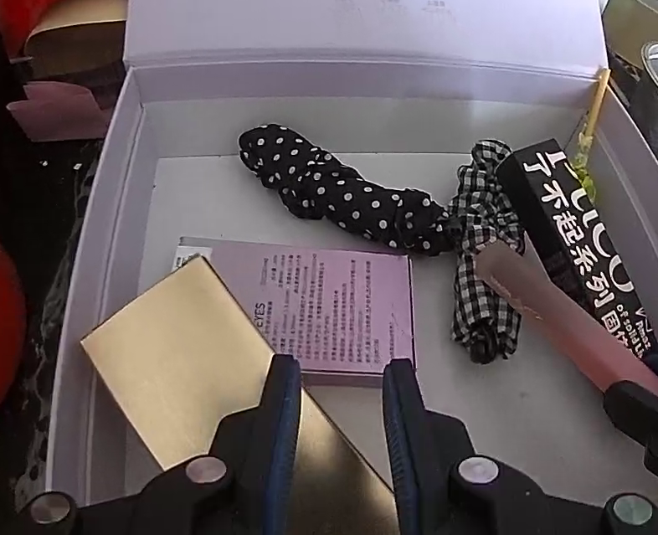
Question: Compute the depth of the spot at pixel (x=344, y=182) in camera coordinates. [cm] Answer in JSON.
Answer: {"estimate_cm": 20.4}

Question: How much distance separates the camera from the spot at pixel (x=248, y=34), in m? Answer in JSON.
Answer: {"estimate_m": 0.193}

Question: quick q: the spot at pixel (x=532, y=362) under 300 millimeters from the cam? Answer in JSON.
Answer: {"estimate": true}

